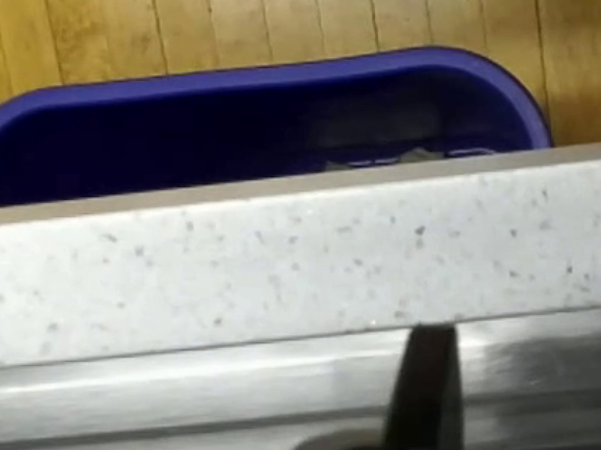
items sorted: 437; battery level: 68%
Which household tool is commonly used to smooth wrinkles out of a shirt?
A clothes iron

Tell me whether the spot at (199, 68) is closer to the camera than the spot at (449, 254). Answer yes or no.
No

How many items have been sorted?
437 items

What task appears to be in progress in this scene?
The gripper appears to be moving near the counter and the container, possibly to pick up or drop an item, though the exact task is unclear.

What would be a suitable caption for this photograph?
A speckled counter edge beside a metal surface, with a deep blue container on a wooden floor below.

Which object, the spot at (577, 295) or the spot at (24, 122), has more distance to the camera?
spot at (24, 122)

Checking: how far is the blue bin @ (250, 83) from my camera right now? Measure in centimeters.
66

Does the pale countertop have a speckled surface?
Yes, it does.

